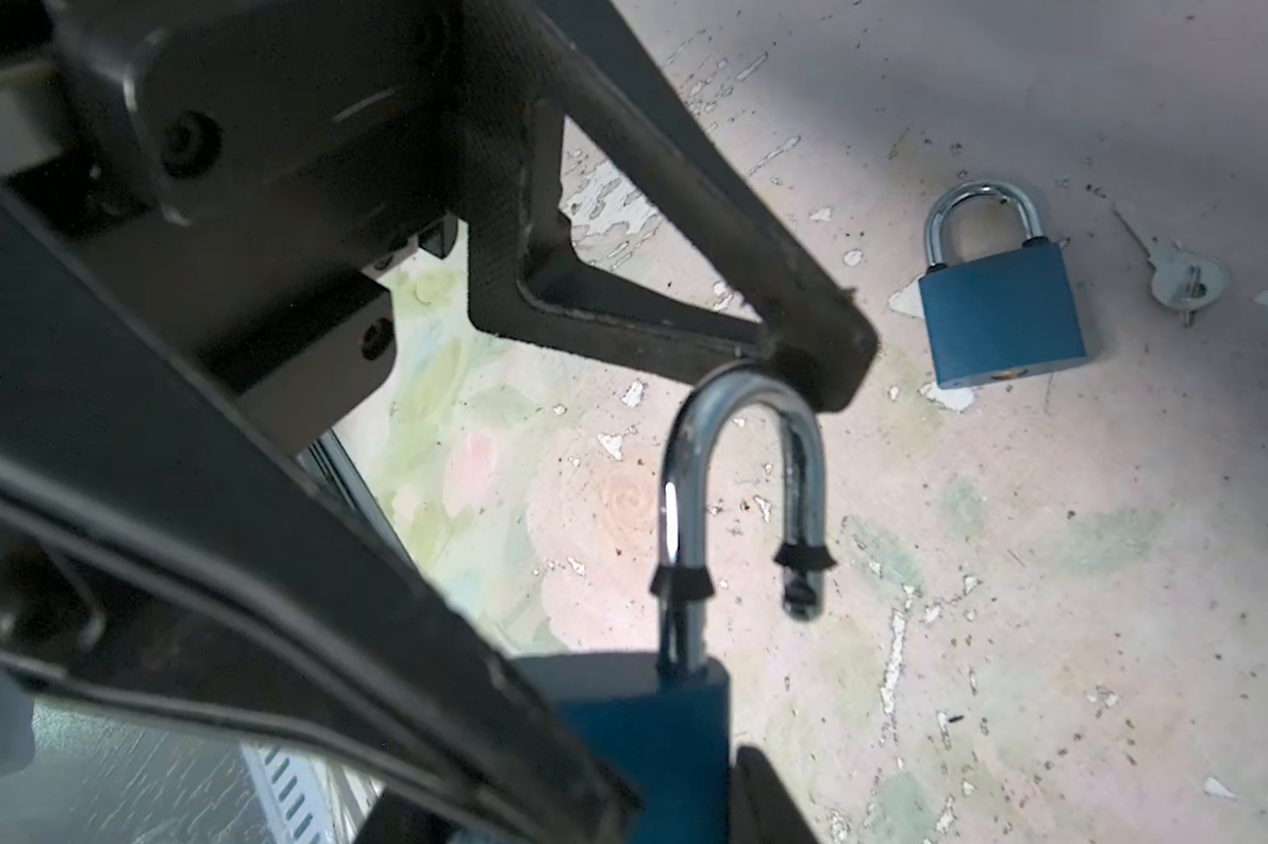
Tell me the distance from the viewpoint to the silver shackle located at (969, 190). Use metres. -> Roughly 0.27 m.
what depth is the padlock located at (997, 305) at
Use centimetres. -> Roughly 25 cm.
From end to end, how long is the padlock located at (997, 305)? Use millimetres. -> Roughly 76 mm.
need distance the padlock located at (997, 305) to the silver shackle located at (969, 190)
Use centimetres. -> Roughly 5 cm.
